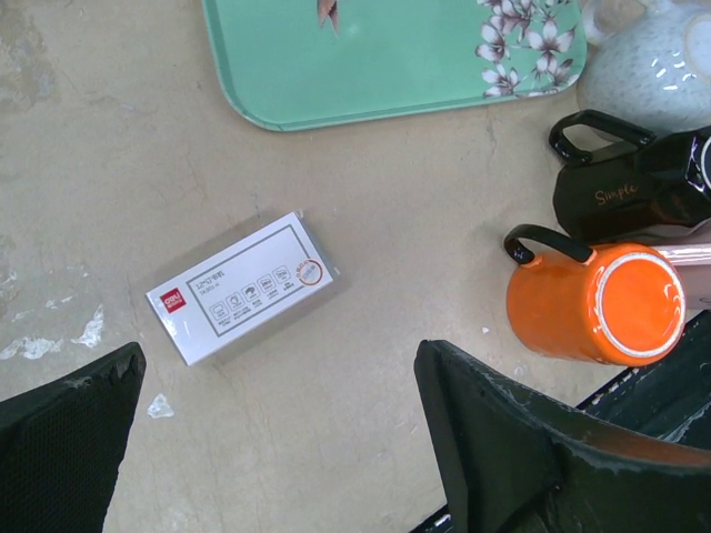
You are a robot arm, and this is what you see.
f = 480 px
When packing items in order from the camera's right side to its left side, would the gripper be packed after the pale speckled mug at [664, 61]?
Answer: Yes.
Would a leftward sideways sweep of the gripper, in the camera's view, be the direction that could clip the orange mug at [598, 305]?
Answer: No.
